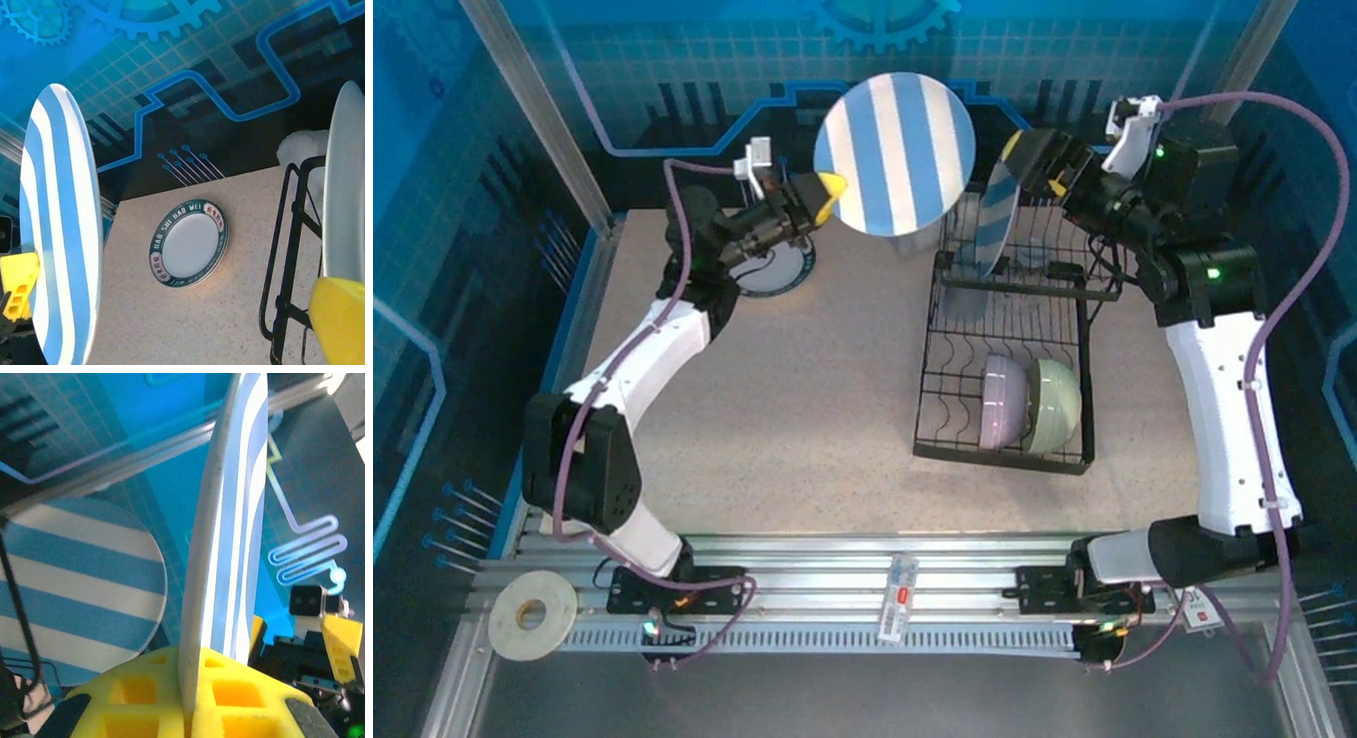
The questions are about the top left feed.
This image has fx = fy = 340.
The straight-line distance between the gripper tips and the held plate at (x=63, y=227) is 14.6 cm.
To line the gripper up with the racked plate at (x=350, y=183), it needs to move 11.4 cm right.
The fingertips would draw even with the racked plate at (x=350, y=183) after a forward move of 9.0 cm.
